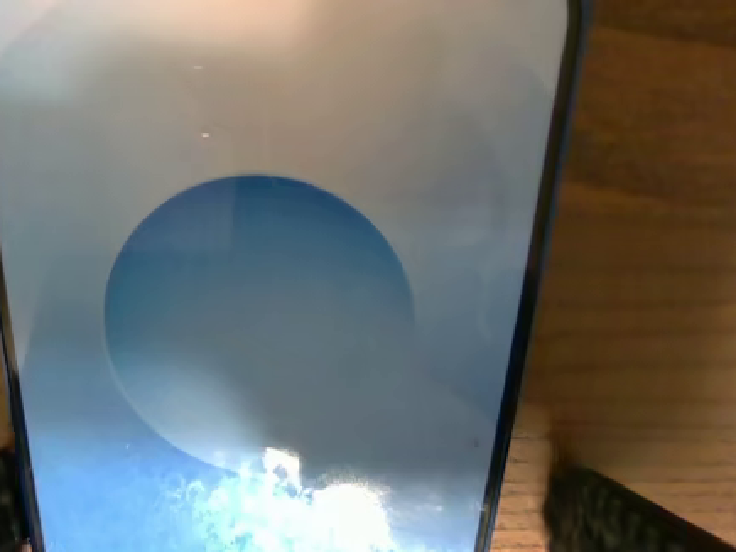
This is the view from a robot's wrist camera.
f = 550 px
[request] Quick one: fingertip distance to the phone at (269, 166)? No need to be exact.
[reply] 6 centimeters
